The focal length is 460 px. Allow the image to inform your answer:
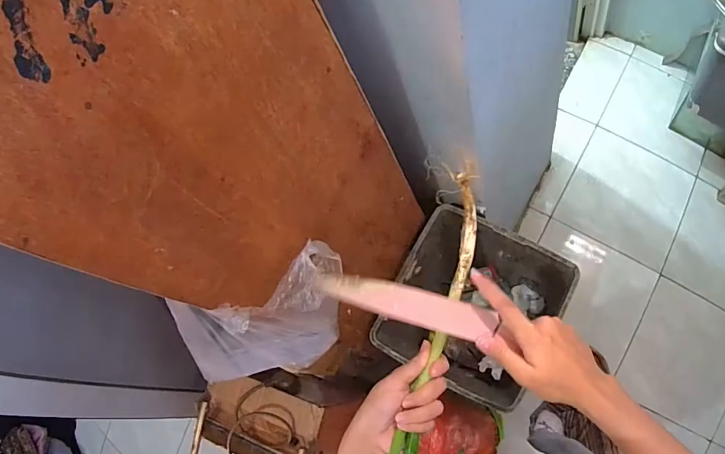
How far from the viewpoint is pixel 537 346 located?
363 millimetres

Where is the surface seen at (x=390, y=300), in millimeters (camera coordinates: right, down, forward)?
(24, 64, 396)

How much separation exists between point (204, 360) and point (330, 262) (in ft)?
0.642

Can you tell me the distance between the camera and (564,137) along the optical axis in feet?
4.669

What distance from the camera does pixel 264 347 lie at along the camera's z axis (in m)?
0.529

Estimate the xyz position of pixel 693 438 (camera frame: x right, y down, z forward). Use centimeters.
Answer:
(95.4, 60.3, 95.7)

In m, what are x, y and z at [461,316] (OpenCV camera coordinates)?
(0.090, 0.081, 0.403)

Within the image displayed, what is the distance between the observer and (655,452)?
0.953 ft

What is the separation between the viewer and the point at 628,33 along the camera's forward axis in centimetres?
144.4

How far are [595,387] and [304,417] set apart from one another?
1.824ft

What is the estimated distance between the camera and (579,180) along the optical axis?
1348 millimetres

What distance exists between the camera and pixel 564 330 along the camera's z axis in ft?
1.220

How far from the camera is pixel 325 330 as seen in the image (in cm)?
54.4

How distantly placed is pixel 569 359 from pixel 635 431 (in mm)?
89

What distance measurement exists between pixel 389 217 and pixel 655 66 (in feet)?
4.531

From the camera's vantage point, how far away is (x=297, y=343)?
0.540m
